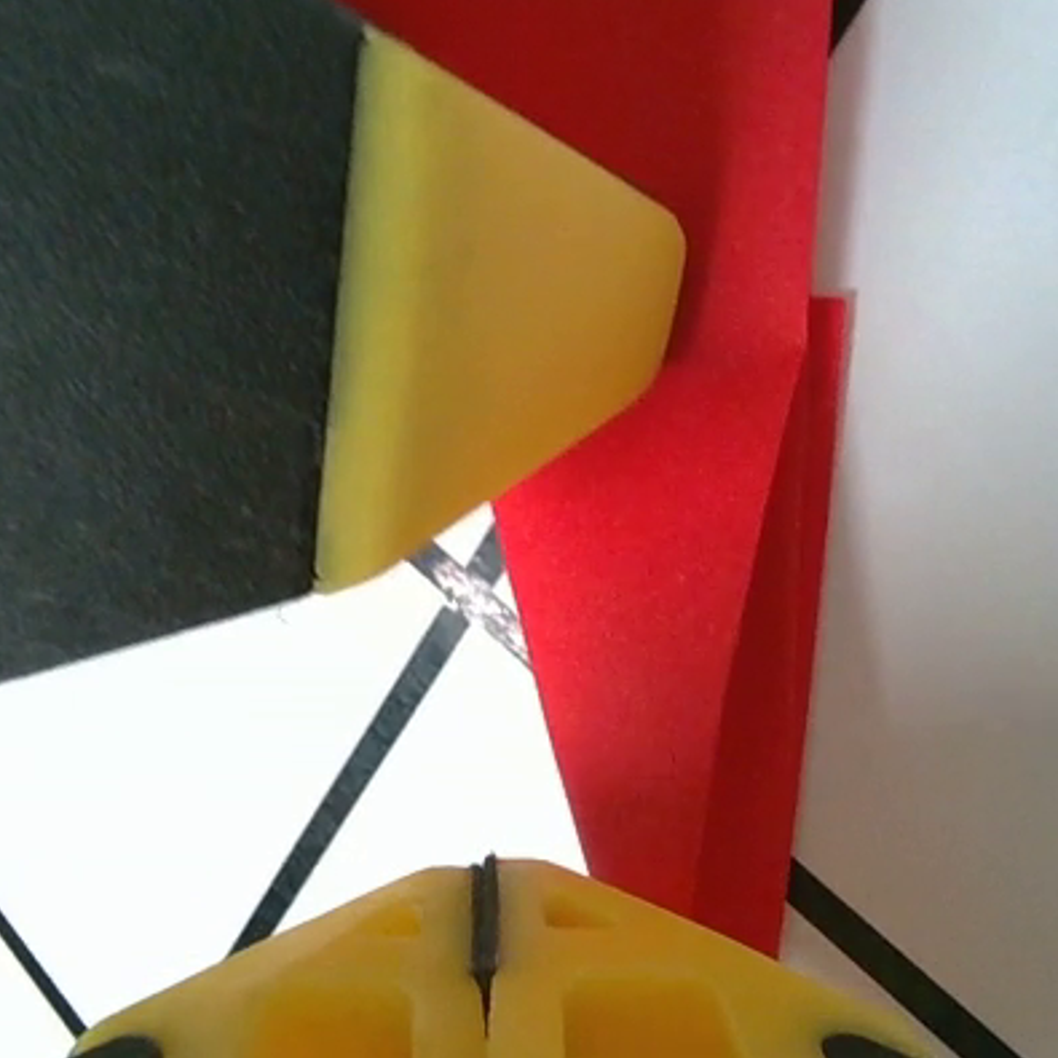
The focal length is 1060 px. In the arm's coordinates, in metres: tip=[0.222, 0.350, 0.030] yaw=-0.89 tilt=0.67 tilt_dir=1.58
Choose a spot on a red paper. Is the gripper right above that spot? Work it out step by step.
Red paper: pixel (644, 14)
Going straight down, the gripper lands at: (575, 858)
Gap right in the picture: about 0.010 m
Gap up in the picture: about 0.081 m
Picture right, in the arm's axes = (cos(yaw), sin(yaw)) = (cos(-0.89), sin(-0.89)) = (0.629, -0.777)
Picture up, in the arm's axes = (-sin(yaw), cos(yaw)) = (0.777, 0.629)
Move = gap right * picture right + gap up * picture up = 0.010 * (0.629, -0.777) + 0.081 * (0.777, 0.629) = (0.069, 0.043) m
New position = tip + move = (0.222, 0.350) + (0.069, 0.043) = (0.291, 0.393) m
Distance to move = sqrt(0.069^2 + 0.043^2) = 0.081 m
Lined up (within 0.02 m)? 0.081 >= 0.02, so no
